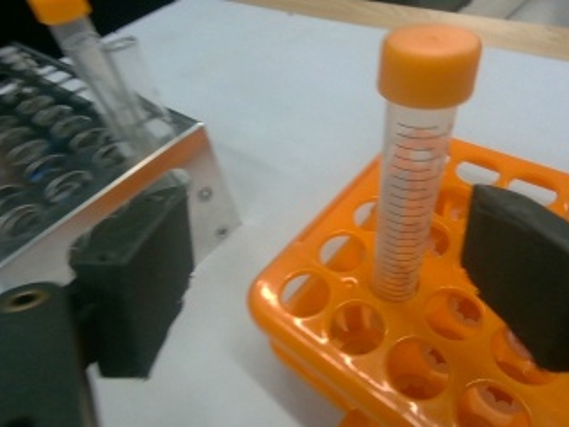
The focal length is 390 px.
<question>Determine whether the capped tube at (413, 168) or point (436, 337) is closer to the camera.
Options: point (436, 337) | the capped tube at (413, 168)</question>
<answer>the capped tube at (413, 168)</answer>
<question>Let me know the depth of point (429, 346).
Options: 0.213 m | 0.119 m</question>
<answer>0.119 m</answer>
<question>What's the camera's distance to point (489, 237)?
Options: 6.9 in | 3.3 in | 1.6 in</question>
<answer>3.3 in</answer>
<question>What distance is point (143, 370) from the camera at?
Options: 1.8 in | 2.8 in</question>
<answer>2.8 in</answer>
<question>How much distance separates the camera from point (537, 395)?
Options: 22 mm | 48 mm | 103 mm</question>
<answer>103 mm</answer>
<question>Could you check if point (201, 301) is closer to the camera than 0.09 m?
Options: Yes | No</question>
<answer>No</answer>
